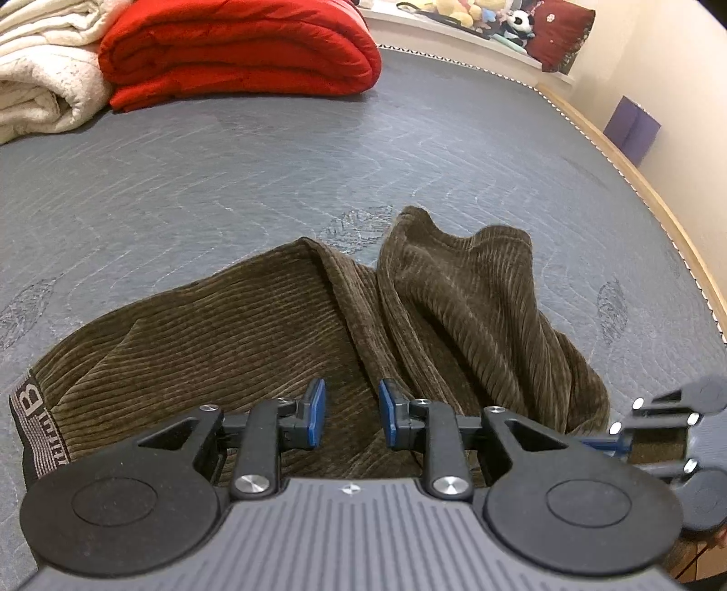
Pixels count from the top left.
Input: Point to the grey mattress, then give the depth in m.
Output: (272, 158), 0.467 meters
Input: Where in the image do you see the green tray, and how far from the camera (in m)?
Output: no green tray in view
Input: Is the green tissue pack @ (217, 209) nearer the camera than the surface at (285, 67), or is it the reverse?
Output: not in view
